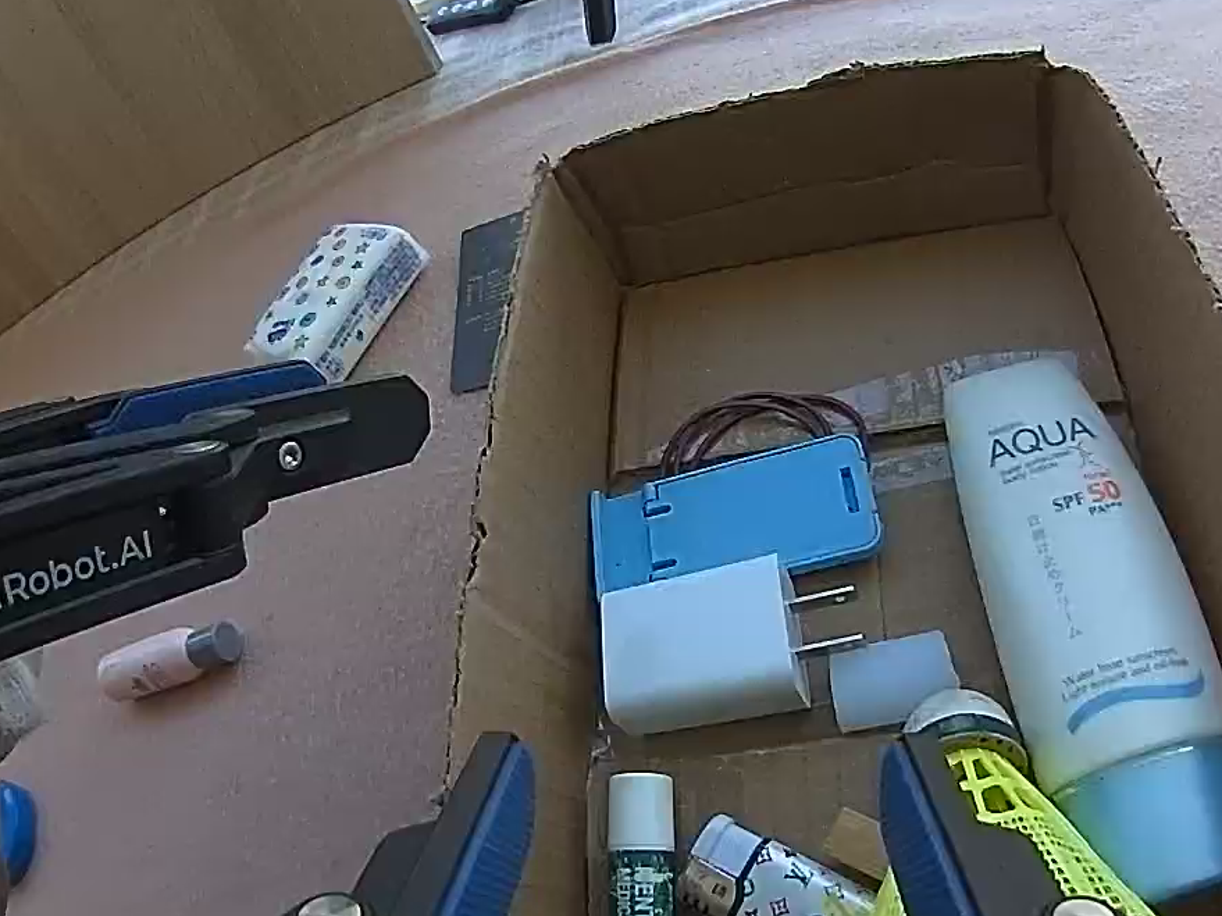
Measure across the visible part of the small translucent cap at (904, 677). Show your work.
Physical size: about 3.0 cm
Endpoints: (832, 702), (953, 661)
Size in the image = sqrt((953 - 832)^2 + (702 - 661)^2) = 128 px
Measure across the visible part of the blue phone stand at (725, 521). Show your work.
Physical size: about 8.0 cm
Endpoints: (593, 546), (875, 494)
Size in the image = sqrt((875 - 593)^2 + (546 - 494)^2) = 287 px
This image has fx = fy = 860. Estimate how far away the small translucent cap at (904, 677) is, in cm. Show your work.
Depth = focal length * physical size / size in the image = 860 * 3.0 / 128 = 20.2 cm
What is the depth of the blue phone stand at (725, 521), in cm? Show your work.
Depth = focal length * physical size / size in the image = 860 * 8.0 / 287 = 24.0 cm
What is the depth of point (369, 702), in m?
0.259
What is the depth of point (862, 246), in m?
0.276
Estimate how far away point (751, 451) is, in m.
0.249
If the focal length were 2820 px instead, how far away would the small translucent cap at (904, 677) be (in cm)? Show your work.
Depth = focal length * physical size / size in the image = 2820 * 3.0 / 128 = 66.1 cm
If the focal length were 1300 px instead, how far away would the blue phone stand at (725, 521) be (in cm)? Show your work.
Depth = focal length * physical size / size in the image = 1300 * 8.0 / 287 = 36.2 cm
